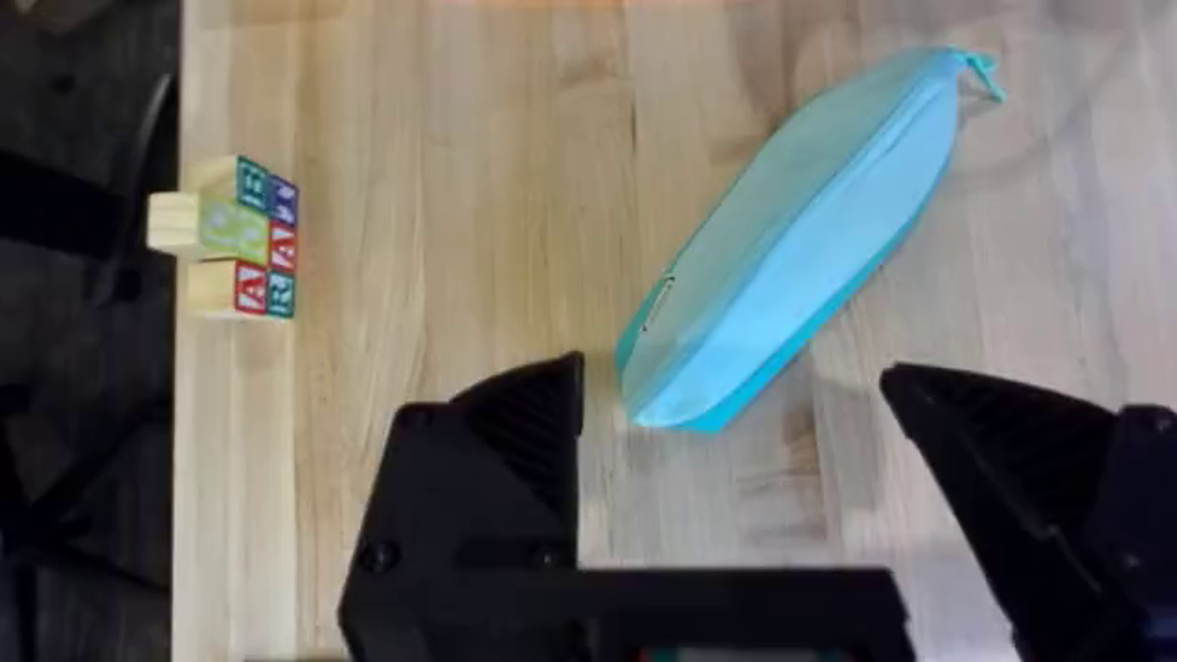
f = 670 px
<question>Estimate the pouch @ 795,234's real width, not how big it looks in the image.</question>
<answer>86 mm</answer>
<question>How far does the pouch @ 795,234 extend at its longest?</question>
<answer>232 mm</answer>
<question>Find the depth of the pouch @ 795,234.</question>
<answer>291 mm</answer>
